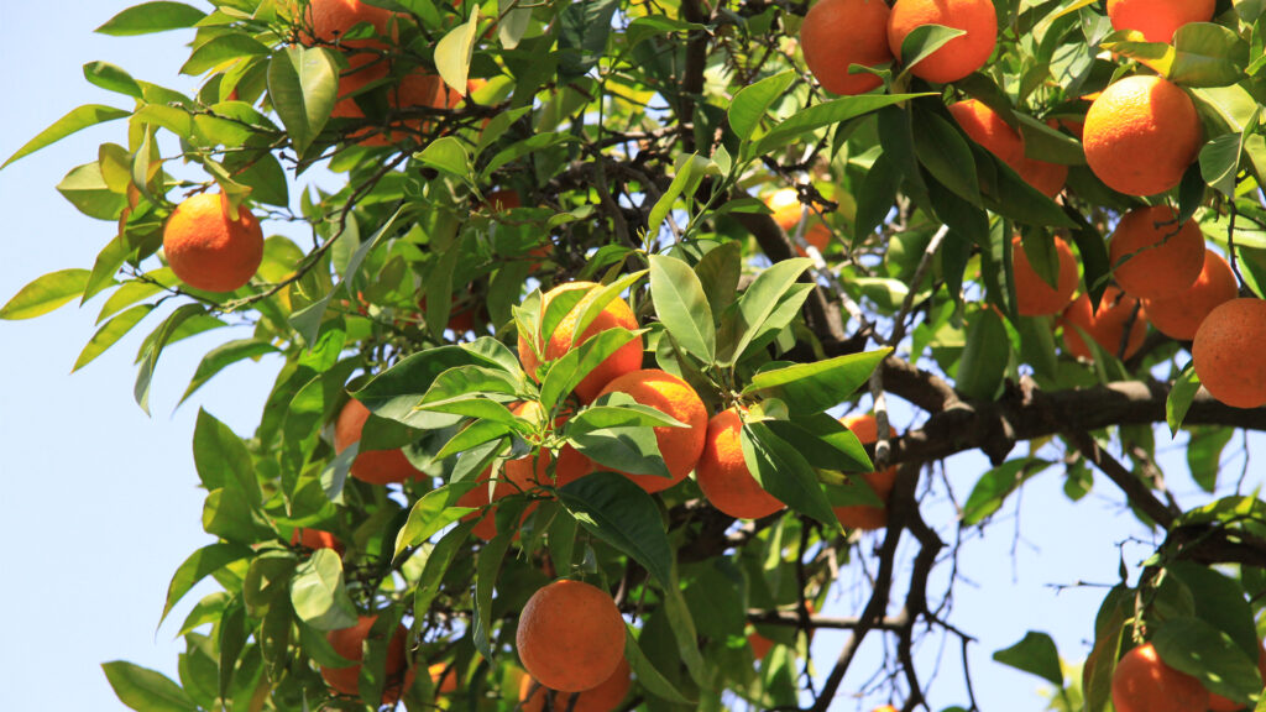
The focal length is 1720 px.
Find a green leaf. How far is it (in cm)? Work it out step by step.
Pixel: (816, 382)
Opposite edges: (743, 394), (892, 351)
Size in the image = √((892 - 743)² + (394 - 351)²) = 155 px
True size ≈ 9.1 cm
Depth = focal length · true size / size in the image = 1720 · 9.1 / 155 = 101.0 cm
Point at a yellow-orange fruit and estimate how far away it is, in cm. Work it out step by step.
Pixel: (595, 326)
Opposite edges: (519, 335), (641, 349)
Size in the image = √((641 - 519)² + (349 - 335)²) = 123 px
True size ≈ 7.4 cm
Depth = focal length · true size / size in the image = 1720 · 7.4 / 123 = 103.5 cm
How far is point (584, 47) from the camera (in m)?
1.292
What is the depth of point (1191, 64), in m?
1.062
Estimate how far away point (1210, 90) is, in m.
1.072
